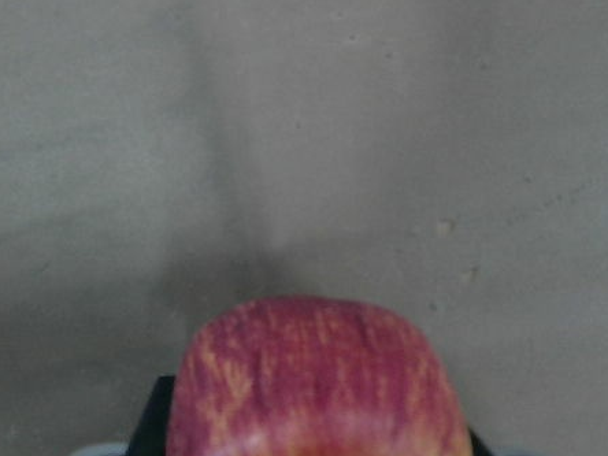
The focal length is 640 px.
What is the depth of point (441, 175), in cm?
15.4
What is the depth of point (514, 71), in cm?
14.8
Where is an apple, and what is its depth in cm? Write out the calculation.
Position in the image: (318, 423)
Edges: (170, 414), (462, 414)
Size in the image = 462 - 170 = 292 px
Actual size ~ 5.1 cm
Depth = focal length * actual size / size in the image = 640 * 5.1 / 292 = 11.2 cm
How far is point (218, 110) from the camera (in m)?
0.150
